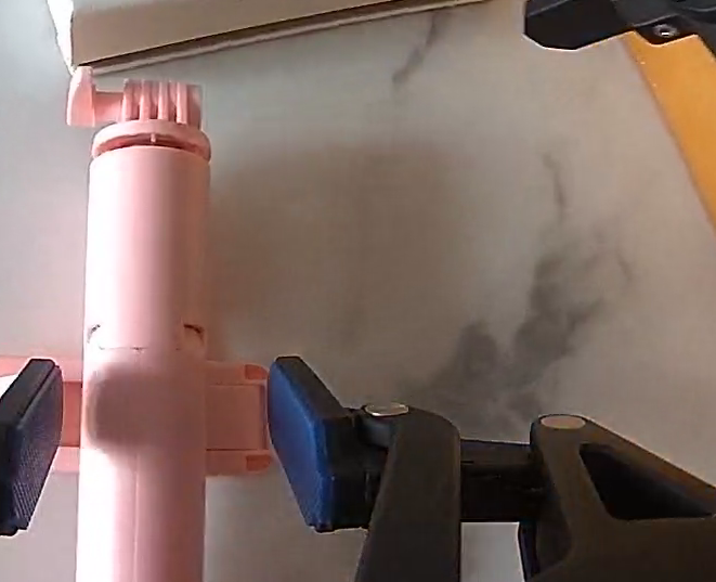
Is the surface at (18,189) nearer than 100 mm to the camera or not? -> Nope.
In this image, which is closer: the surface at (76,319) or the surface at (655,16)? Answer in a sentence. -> Looking at the surface at (76,319) and the surface at (655,16), the camera sits closer to the surface at (655,16).
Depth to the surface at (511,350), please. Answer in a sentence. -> The surface at (511,350) sits 230 mm from the camera.
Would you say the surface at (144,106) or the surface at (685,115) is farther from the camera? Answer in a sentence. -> As for the surface at (144,106) and the surface at (685,115), the farther away is the surface at (685,115).
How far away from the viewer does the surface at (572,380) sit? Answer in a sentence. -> The distance between the lens and the surface at (572,380) is 233 mm.
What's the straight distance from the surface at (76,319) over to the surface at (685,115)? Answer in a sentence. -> The segment joining the surface at (76,319) and the surface at (685,115) has a length of 213 mm.
